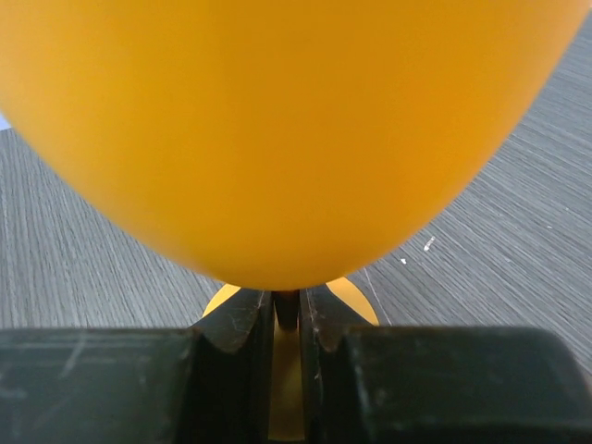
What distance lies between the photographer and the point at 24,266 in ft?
0.583

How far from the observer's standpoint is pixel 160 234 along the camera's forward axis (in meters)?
0.063

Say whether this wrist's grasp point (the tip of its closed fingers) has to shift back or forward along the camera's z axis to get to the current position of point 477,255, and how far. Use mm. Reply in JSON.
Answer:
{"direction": "forward", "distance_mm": 22}

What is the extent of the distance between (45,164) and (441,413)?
27.0 centimetres

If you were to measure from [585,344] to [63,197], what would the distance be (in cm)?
26.5

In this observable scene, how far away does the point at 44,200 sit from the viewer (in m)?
0.209

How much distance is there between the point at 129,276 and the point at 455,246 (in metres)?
0.157

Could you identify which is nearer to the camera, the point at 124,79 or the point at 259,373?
the point at 124,79

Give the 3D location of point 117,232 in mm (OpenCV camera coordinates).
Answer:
(-91, 3, 191)

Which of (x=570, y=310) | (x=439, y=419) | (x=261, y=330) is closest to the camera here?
(x=439, y=419)

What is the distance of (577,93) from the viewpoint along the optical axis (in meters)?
0.264

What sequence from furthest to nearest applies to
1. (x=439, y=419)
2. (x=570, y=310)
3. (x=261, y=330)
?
(x=570, y=310) → (x=261, y=330) → (x=439, y=419)

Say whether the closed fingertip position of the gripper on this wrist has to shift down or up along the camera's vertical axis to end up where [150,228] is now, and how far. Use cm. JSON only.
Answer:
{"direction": "up", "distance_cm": 1.7}

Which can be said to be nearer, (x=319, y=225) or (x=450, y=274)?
(x=319, y=225)

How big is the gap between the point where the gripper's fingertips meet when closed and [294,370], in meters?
0.039

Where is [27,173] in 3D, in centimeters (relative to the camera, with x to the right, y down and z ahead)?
(-16.6, -3.3, 22.7)

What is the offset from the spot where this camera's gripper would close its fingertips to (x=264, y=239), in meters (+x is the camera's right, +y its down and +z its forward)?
(-0.002, -0.016, -0.087)

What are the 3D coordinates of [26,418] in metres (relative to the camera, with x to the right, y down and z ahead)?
(-0.022, 0.016, 0.030)

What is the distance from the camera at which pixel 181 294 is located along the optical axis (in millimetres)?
163

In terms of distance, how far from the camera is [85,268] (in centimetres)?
17.5

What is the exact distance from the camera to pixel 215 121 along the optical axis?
0.045 m

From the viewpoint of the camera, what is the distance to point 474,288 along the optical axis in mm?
160

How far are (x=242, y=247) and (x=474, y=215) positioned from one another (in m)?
0.163

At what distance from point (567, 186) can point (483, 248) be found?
75mm

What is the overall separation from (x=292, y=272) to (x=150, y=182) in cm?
3.3

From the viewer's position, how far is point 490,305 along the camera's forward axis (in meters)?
0.154

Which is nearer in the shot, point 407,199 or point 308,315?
point 407,199
